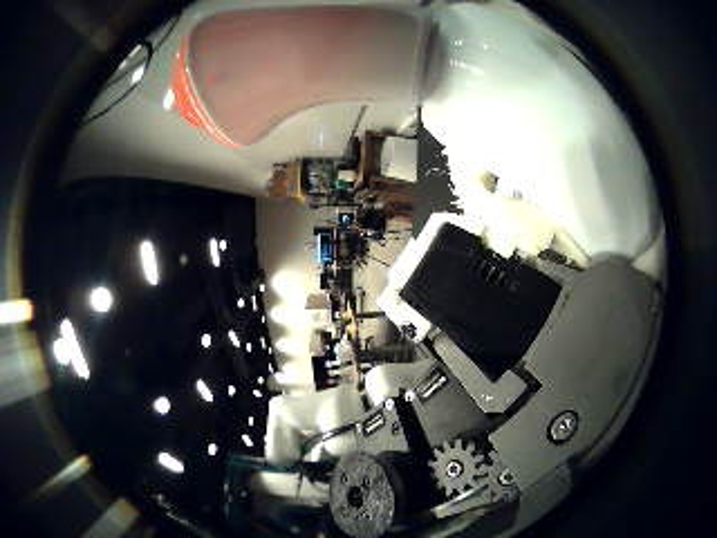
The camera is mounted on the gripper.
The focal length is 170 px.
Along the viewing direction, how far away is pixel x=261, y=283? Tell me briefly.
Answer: 5.82 m, roughly.
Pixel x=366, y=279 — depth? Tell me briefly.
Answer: 4.31 m or so.
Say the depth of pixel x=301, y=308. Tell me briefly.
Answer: Roughly 6.03 m from the viewpoint.
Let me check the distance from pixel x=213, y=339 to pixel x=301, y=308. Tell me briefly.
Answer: My estimate is 3.24 m.
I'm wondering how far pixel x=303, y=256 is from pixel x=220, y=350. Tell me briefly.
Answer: Just about 3.92 m.
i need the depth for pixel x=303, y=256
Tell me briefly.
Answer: 5.83 m from the camera.
